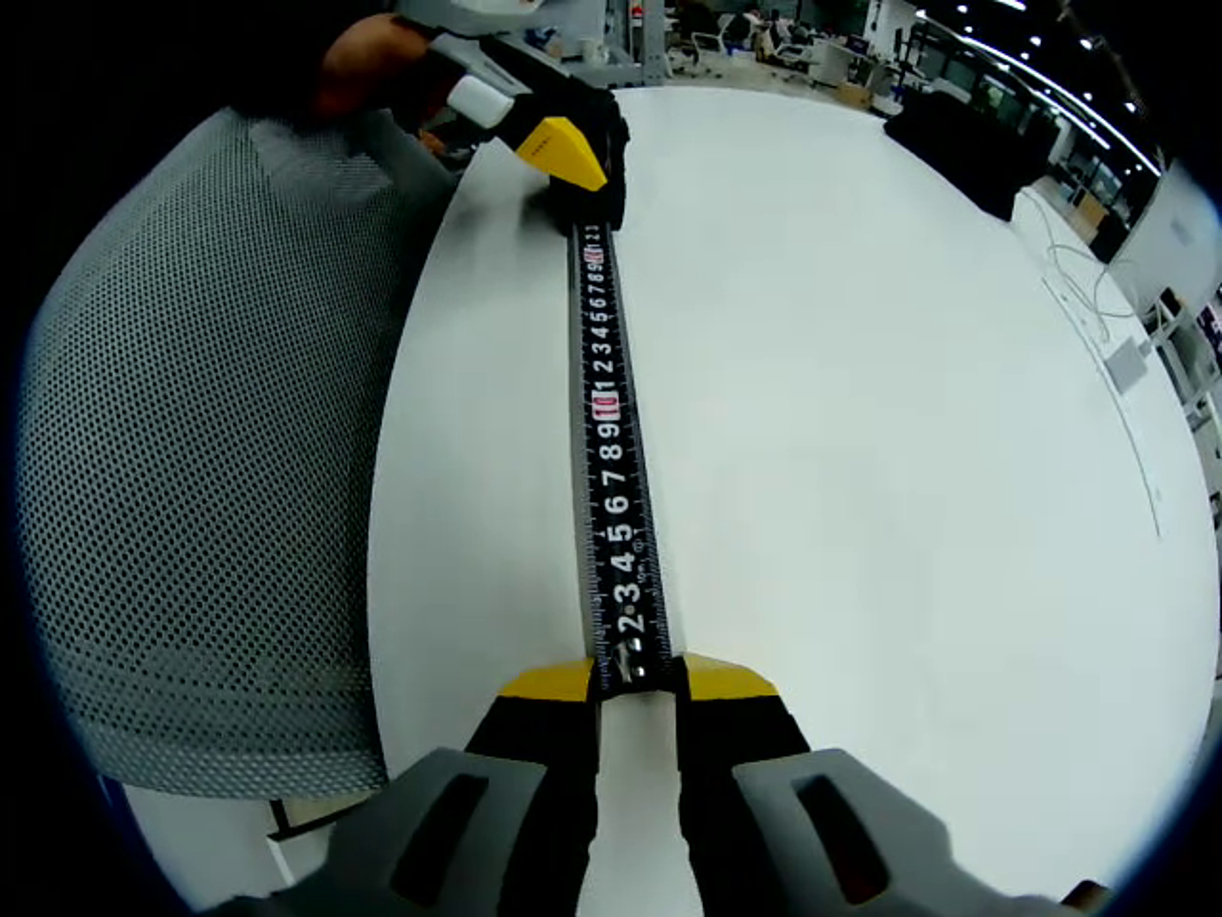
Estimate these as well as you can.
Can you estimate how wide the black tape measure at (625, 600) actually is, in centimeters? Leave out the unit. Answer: 2.2
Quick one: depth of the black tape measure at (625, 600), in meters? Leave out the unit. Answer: 0.123
